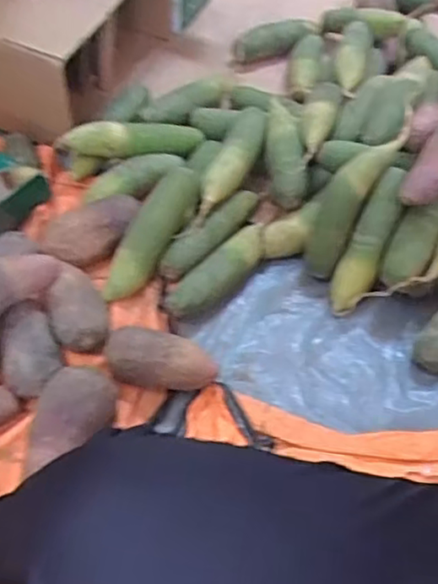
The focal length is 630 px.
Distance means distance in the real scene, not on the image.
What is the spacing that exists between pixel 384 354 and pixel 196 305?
269 millimetres

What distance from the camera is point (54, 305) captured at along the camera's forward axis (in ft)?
2.647

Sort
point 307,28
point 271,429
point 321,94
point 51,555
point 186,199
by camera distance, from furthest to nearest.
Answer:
point 307,28, point 321,94, point 186,199, point 271,429, point 51,555

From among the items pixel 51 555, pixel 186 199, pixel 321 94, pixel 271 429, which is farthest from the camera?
pixel 321 94

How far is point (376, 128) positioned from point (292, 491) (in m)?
0.765

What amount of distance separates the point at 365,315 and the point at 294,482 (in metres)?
0.590

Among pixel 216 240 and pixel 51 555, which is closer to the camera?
pixel 51 555

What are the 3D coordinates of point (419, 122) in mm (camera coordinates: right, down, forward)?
(281, -234, 895)

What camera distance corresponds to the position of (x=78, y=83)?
1.087 meters

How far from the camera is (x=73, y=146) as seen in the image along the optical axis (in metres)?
0.988

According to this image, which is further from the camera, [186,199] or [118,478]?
[186,199]

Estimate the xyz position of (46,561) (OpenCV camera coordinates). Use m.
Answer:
(-0.086, 0.134, 0.303)

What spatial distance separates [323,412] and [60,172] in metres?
0.582

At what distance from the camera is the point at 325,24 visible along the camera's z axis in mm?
1253

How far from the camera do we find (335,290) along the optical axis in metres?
0.883

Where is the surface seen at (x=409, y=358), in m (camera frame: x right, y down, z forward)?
(0.262, 0.092, 0.856)

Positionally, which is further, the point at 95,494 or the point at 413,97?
the point at 413,97

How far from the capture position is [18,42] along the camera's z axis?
0.927 meters

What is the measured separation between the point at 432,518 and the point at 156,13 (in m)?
1.106

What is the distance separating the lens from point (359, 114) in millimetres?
979

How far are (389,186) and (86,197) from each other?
0.458m

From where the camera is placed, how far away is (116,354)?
2.525 feet

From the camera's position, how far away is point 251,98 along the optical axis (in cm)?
109.5
